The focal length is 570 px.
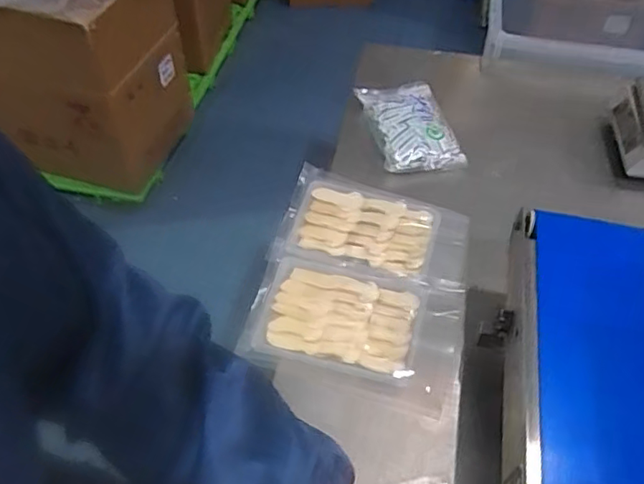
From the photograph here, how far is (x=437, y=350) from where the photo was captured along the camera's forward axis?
729mm

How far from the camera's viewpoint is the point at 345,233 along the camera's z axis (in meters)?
0.846

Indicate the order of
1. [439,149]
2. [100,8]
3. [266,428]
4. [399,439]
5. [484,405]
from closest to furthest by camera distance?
1. [266,428]
2. [399,439]
3. [484,405]
4. [439,149]
5. [100,8]

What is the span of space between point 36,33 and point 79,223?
1.658 m

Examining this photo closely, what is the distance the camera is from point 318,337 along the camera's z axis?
734 mm

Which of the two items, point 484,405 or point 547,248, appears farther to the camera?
point 484,405

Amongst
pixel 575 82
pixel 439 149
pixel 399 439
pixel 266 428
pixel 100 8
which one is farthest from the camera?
pixel 100 8

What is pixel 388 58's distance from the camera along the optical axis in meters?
1.351

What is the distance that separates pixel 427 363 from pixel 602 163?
0.535 meters

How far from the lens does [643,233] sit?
679mm

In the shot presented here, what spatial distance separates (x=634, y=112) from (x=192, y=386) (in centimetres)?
101.6

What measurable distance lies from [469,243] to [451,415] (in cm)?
26.7

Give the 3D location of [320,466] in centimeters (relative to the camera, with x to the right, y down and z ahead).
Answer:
(-0.1, 14.6, 36.8)

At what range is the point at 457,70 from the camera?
129.6 centimetres

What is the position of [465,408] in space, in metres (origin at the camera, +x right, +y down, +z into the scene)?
(0.224, 0.259, 0.882)

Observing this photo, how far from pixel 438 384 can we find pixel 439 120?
510mm

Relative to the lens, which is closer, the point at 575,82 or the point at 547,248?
the point at 547,248

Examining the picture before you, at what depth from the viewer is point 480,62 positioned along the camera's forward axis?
1.265m

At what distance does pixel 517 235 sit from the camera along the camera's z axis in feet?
2.392

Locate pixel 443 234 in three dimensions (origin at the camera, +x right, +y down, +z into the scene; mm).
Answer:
(184, -11, 858)

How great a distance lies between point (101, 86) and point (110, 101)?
0.050 meters

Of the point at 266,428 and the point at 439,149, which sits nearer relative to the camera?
the point at 266,428

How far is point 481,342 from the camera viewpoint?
74.7 cm
